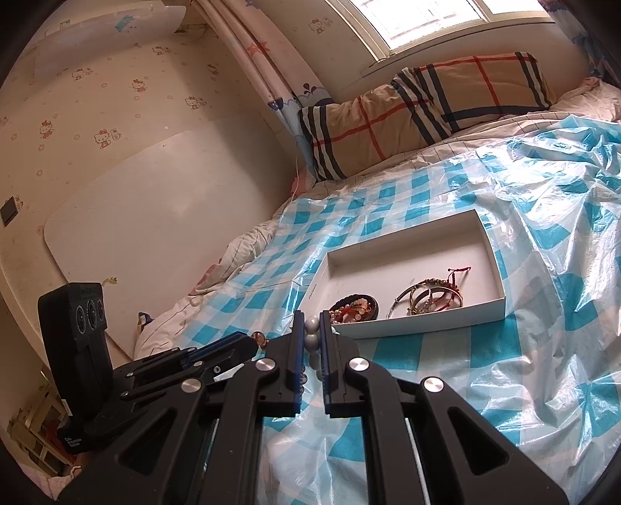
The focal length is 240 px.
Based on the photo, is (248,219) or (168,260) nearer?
(168,260)

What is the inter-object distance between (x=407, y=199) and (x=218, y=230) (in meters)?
0.777

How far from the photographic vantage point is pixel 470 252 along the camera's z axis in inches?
11.39

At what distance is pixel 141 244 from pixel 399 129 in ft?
3.560

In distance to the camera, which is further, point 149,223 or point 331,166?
point 331,166

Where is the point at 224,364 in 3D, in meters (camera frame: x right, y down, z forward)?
(-0.062, 0.074, 0.151)

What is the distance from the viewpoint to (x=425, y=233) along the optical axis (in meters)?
0.358

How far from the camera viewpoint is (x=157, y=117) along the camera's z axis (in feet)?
2.612

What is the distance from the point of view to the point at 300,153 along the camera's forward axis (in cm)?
113.2

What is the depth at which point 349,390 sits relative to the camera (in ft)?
0.230

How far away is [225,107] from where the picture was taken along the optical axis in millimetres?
1089

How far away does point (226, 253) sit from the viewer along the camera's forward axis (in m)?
0.775

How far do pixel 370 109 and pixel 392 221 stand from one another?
2.110ft

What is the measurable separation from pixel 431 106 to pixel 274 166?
897 mm

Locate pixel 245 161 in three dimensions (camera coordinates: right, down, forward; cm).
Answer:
(-34.6, -52.1, 114.5)

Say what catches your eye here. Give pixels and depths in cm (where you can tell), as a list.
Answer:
- white bead bracelet (313, 342)
- white board (155, 218): 78.1 cm

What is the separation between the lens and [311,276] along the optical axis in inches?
20.06

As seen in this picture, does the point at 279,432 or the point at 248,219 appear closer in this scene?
the point at 279,432
